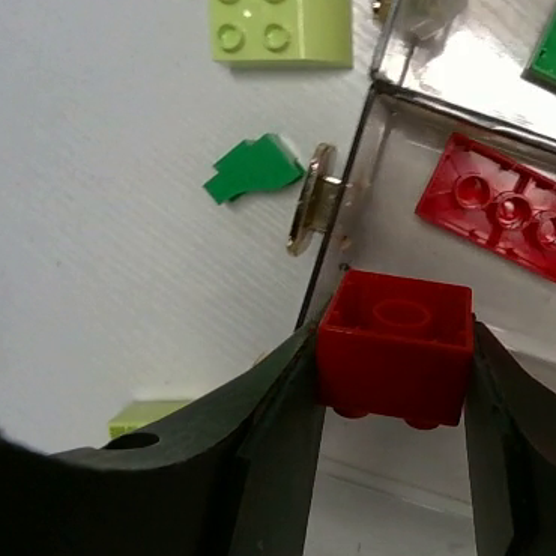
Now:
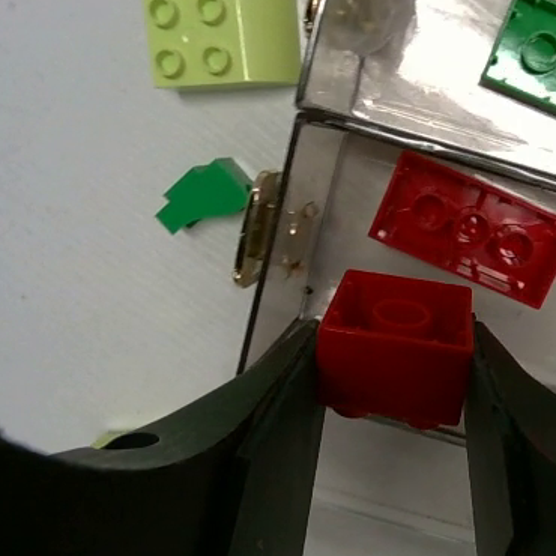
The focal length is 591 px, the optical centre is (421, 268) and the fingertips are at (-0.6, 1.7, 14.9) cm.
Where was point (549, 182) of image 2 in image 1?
out of view
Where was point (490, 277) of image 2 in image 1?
[526, 260]
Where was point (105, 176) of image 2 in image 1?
[152, 147]
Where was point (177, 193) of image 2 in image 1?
[226, 164]
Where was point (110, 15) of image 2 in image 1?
out of view
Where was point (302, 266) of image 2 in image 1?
[348, 241]
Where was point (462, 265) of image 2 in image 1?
[499, 247]
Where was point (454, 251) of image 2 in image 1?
[494, 233]
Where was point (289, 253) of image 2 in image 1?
[343, 224]
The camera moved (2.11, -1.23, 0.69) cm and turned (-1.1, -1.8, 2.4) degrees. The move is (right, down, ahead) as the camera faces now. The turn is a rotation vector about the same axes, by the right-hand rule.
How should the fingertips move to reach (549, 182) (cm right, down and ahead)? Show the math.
Match in image 1: out of view, so can't triangulate
Depth by eye ~ 16.0 cm
Right of the camera = (x - centre x) * depth / focal length = (549 - 421) * 16.0 / 591 = 3.5 cm
Down from the camera = (y - centre y) * depth / focal length = (182 - 268) * 16.0 / 591 = -2.3 cm
From the fingertips = (right, down, depth) - fingertips = (3.5, -2.3, 16.0) - (-0.6, 1.7, 14.9) = (4.1, -4.0, 1.1) cm
Between the fingers? no
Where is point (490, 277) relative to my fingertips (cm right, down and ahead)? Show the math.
Match in image 1: (526, 260)
Lens distortion: small
With the camera's turn undone = (526, 260) rotated by (1.1, 1.8, -2.4) degrees = (545, 244)
Disparity in x = 545 - 490 = 55 px
Pixels from centre = 545 - 421 = 124 px
Depth = (focal length * move right - pixels from centre * move ahead) / disparity = (591 * 2.11 - 124 * 0.69) / 55 = (1247.01 - 85.56) / 55 = 1161.45 / 55 = 21.1 cm
Right of the camera = (x - centre x) * depth / focal length = (490 - 421) * 21.1 / 591 = 2.5 cm
Down from the camera = (y - centre y) * depth / focal length = (277 - 268) * 21.1 / 591 = 0.3 cm
From the fingertips = (right, down, depth) - fingertips = (2.5, 0.3, 21.1) - (-0.6, 1.7, 14.9) = (3.1, -1.4, 6.2) cm
Between the fingers? no
